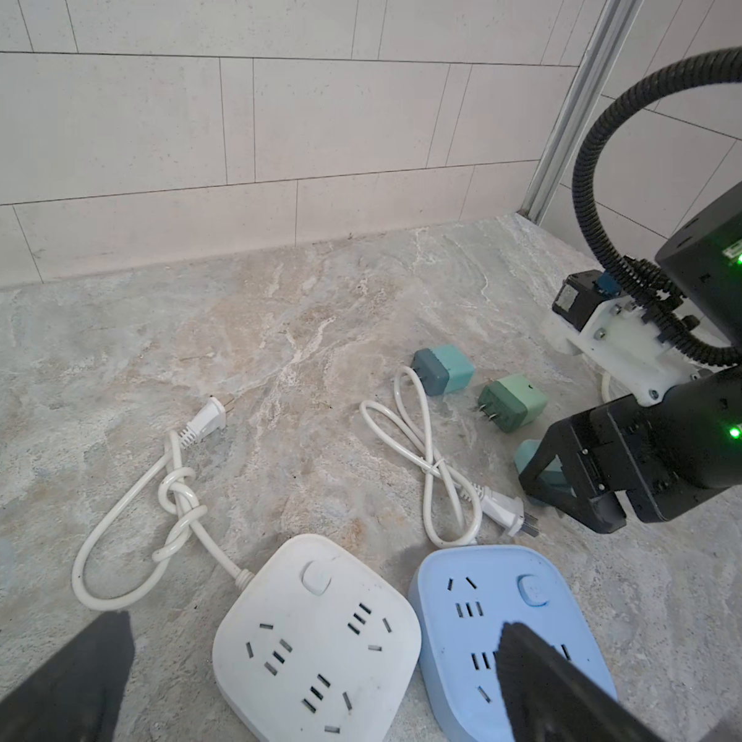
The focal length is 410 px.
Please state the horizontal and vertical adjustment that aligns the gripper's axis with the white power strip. 3 mm right, 126 mm down
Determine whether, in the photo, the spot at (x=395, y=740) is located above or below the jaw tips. Below
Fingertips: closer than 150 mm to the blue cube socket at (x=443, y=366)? No
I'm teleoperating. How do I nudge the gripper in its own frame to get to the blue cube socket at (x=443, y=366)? 127 mm right, 67 mm down, 299 mm forward
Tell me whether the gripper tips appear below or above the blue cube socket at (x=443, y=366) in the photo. Below
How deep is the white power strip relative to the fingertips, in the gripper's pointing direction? Roughly 79 mm
